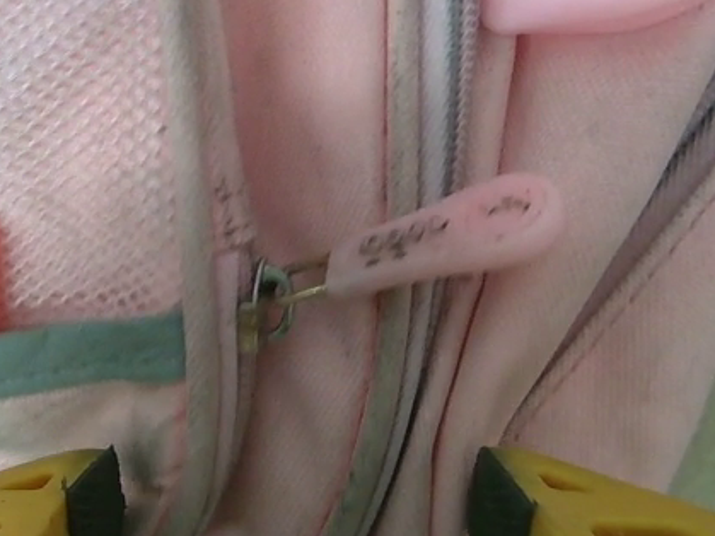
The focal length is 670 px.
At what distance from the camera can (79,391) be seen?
0.300 ft

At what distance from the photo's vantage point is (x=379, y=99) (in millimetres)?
92

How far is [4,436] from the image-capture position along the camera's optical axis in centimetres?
9.3

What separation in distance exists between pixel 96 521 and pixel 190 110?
0.175 feet

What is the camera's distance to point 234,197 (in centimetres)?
8.8

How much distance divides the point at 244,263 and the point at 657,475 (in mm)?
72

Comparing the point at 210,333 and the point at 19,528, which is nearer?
the point at 19,528

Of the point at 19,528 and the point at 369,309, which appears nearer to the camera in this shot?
the point at 19,528

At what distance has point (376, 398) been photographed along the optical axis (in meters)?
0.098

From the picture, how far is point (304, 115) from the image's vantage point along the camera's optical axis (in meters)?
0.094

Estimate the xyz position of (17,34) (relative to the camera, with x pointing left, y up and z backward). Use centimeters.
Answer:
(4.4, 3.0, -8.2)

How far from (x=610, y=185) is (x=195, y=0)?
6.3 centimetres

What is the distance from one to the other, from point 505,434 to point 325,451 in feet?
0.096

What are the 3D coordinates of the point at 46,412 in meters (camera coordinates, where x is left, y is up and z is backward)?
(0.044, -0.020, -0.092)

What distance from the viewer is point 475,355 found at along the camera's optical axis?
0.332 ft

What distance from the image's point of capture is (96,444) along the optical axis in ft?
0.311

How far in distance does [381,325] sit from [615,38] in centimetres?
5.3

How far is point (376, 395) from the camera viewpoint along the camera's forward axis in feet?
0.321

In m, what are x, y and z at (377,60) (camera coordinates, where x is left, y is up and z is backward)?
(-0.003, 0.029, -0.091)

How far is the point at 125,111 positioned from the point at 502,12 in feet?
0.174
